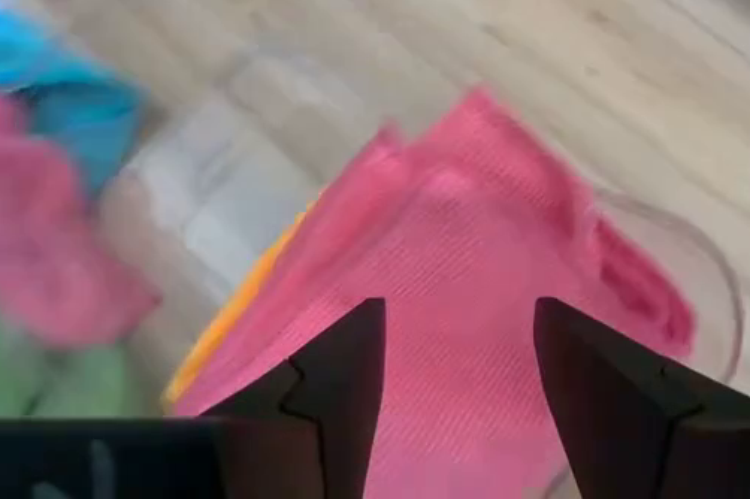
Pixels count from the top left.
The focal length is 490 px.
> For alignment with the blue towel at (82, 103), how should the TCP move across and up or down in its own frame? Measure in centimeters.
left 18.5 centimeters / up 3.2 centimeters
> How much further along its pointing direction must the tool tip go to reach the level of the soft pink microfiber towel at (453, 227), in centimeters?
4.5 centimeters
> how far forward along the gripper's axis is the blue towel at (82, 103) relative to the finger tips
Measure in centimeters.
15.8 centimeters
